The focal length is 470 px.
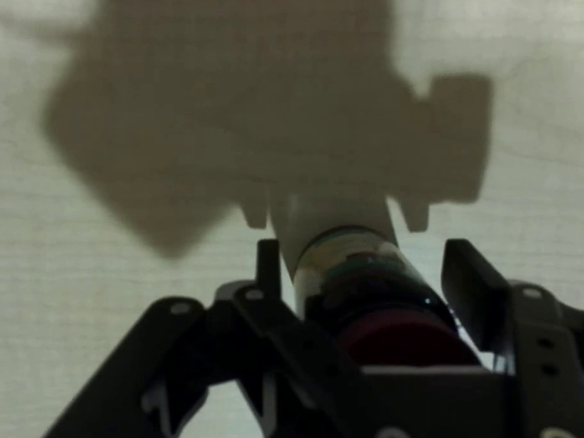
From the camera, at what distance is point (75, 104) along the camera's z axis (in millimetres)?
195

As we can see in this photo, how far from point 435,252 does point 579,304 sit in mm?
68

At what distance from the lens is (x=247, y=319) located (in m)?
0.113

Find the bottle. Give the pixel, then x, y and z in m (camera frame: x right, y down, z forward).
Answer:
(363, 273), at (0.023, 0.018, 0.153)

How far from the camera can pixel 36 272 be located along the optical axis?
207mm

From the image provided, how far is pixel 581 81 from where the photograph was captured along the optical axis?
0.194m

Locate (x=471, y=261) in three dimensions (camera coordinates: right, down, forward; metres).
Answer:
(0.056, 0.013, 0.149)

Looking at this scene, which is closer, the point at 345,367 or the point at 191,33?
the point at 345,367

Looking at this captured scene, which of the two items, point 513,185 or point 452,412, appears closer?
point 452,412

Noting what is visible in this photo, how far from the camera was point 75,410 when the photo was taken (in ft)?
0.273

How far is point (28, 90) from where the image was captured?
193 millimetres

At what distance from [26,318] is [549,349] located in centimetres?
20.8

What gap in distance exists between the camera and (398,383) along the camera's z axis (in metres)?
0.094

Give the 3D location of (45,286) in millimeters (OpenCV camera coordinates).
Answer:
(-111, 31, 208)

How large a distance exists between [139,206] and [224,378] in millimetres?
107

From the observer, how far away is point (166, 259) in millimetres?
206

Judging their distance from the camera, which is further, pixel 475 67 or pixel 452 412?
pixel 475 67

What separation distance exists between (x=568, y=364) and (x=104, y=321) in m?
0.183
